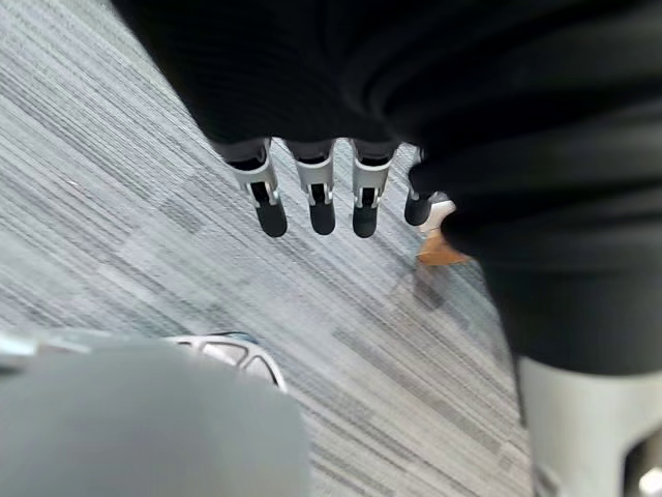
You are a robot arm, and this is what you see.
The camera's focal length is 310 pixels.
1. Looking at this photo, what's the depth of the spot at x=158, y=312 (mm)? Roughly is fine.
That's 507 millimeters.
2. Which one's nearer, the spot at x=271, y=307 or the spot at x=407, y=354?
The closer one is the spot at x=271, y=307.
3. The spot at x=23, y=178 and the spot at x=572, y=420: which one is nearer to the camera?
the spot at x=572, y=420
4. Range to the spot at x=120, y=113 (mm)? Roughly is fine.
Looks like 482 millimeters.
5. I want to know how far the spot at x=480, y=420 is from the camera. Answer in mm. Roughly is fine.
Roughly 718 millimeters.
